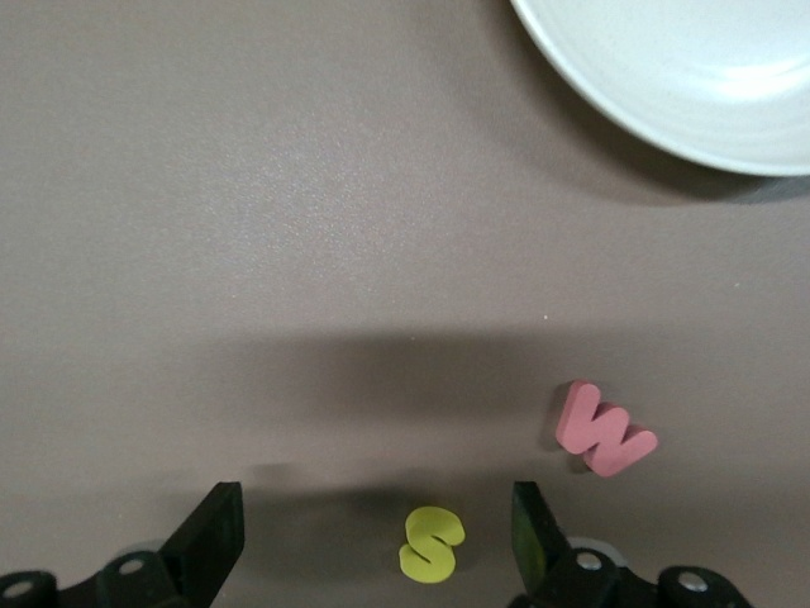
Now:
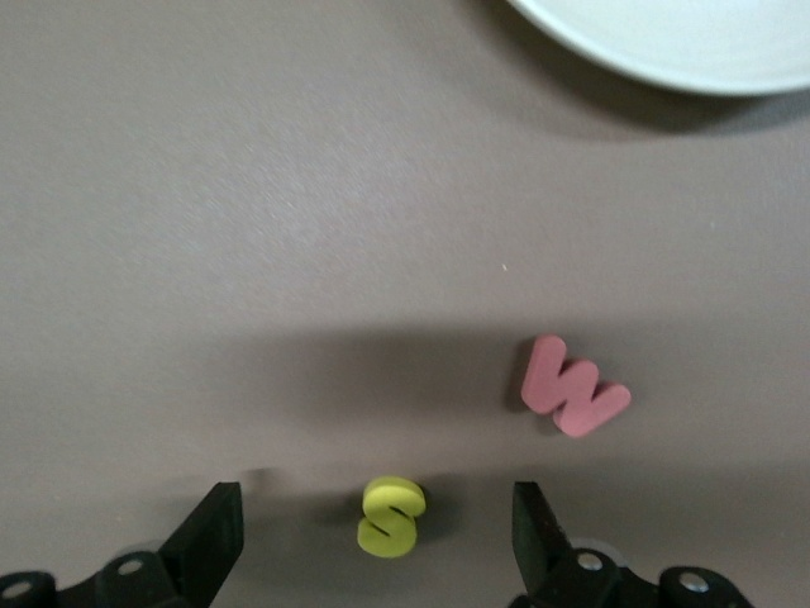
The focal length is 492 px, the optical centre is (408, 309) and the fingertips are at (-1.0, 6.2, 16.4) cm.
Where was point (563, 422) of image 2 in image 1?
[594, 462]
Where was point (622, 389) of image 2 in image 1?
[649, 434]
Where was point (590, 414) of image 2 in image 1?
[619, 456]
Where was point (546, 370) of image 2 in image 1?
[581, 414]
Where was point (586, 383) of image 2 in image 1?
[617, 427]
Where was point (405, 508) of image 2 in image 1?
[446, 538]
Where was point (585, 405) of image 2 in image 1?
[615, 448]
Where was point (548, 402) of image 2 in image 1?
[582, 443]
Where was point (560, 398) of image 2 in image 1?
[592, 440]
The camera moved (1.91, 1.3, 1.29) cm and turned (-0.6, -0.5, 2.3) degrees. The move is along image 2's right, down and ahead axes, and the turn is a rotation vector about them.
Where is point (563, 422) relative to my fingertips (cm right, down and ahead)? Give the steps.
In image 1: (594, 462)
Lens distortion: small
With the camera's turn undone = (594, 462) rotated by (0.6, 0.5, -2.3) degrees = (604, 449)
Disparity in x = 604 - 563 = 41 px
Pixels from centre = 604 - 408 = 196 px
Depth = (focal length · move right - pixels from centre · move ahead) / disparity = (492 · 1.91 - 196 · 1.29) / 41 = (939.72 - 252.84) / 41 = 686.88 / 41 = 16.8 cm
Right of the camera = (x - centre x) · depth / focal length = (563 - 408) · 16.8 / 492 = 5.3 cm
Down from the camera = (y - centre y) · depth / focal length = (422 - 309) · 16.8 / 492 = 3.9 cm
From the fingertips = (right, down, depth) - fingertips = (5.3, 3.9, 16.8) - (-1.0, 6.2, 16.4) = (6.3, -2.3, 0.4) cm
Would the fingertips close on that exact spot? no
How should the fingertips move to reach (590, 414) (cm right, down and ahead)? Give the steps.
In image 1: (619, 456)
Lens distortion: small
With the camera's turn undone = (619, 456) rotated by (0.6, 0.5, -2.3) degrees = (629, 442)
Disparity in x = 629 - 590 = 39 px
Pixels from centre = 629 - 408 = 221 px
Depth = (focal length · move right - pixels from centre · move ahead) / disparity = (492 · 1.91 - 221 · 1.29) / 39 = (939.72 - 285.09) / 39 = 654.63 / 39 = 16.8 cm
Right of the camera = (x - centre x) · depth / focal length = (590 - 408) · 16.8 / 492 = 6.2 cm
Down from the camera = (y - centre y) · depth / focal length = (414 - 309) · 16.8 / 492 = 3.6 cm
From the fingertips = (right, down, depth) - fingertips = (6.2, 3.6, 16.8) - (-1.0, 6.2, 16.4) = (7.2, -2.6, 0.4) cm
Would the fingertips close on that exact spot? no
